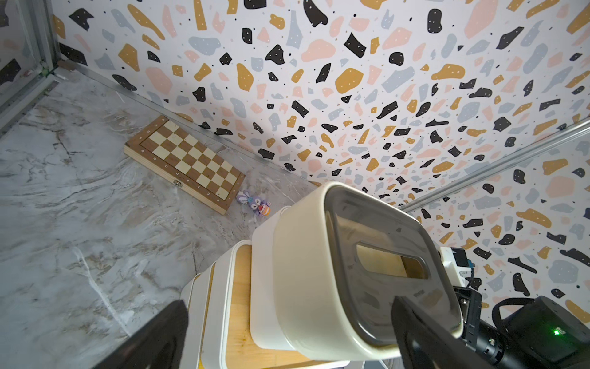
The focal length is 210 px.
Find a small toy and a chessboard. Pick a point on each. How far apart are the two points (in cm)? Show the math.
Small toy: at (259, 205), depth ≈ 55.4 cm
Chessboard: at (164, 149), depth ≈ 46.0 cm
Difference across the image ≈ 23.1 cm
Depth difference = 55.4 − 46.0 = 9.4 cm
Total distance = √(difference across the image² + depth difference²) = √(23.1² + 9.4²) = 24.9 cm
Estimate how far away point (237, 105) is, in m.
0.56
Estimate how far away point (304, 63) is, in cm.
47.3
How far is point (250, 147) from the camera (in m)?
0.68
